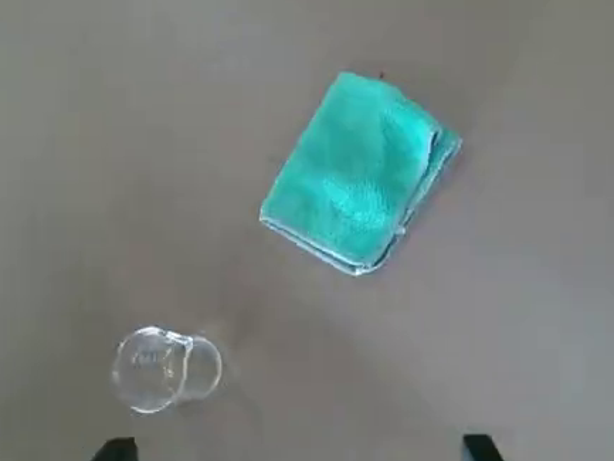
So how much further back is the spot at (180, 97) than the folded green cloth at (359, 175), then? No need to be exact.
Close to 76 mm.
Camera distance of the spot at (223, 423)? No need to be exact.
Maybe 448 mm.
